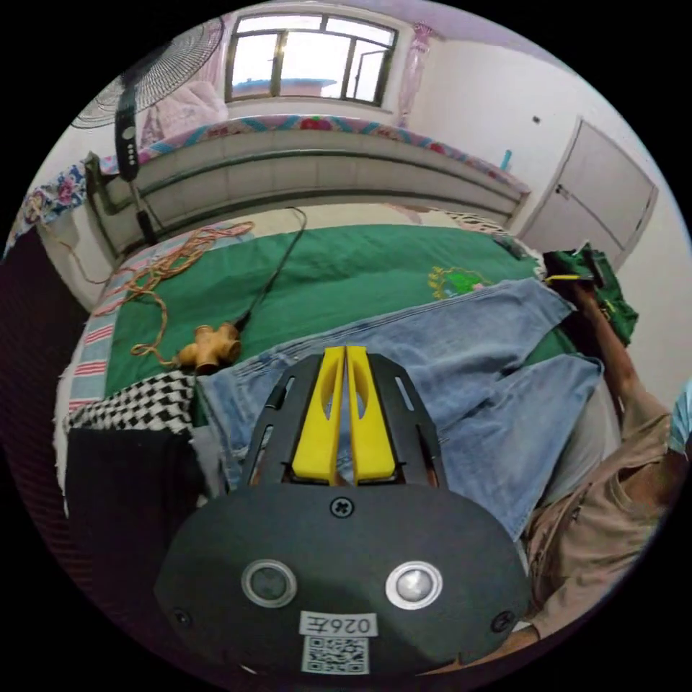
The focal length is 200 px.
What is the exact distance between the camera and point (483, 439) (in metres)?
0.351

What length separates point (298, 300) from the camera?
19.29 inches

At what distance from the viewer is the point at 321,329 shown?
0.451m

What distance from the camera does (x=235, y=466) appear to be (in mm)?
233

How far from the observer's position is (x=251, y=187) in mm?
901

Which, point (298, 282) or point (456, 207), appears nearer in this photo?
point (298, 282)

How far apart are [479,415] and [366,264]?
1.680 ft

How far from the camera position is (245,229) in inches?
24.42

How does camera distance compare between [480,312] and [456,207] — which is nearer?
[480,312]

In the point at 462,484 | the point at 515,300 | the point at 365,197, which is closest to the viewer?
the point at 462,484

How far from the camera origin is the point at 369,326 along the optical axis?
44.7 centimetres

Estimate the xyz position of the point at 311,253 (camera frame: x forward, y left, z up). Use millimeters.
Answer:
(552, 112, 291)

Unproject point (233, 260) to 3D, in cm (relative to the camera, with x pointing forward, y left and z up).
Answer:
(50.7, 33.9, 27.0)

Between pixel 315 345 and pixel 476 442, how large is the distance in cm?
38.3

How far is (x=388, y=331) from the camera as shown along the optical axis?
1.482ft

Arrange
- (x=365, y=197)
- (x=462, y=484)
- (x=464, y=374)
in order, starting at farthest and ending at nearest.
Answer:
(x=365, y=197), (x=464, y=374), (x=462, y=484)

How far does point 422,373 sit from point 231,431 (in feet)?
1.193

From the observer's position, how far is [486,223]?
1.101 meters

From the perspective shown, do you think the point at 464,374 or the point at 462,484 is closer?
the point at 462,484

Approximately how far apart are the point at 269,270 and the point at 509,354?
0.706 m

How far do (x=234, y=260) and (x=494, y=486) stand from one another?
2.811 feet

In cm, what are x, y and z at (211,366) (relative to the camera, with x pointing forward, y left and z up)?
(34.7, 27.2, -2.8)

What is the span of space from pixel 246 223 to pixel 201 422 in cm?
72.6
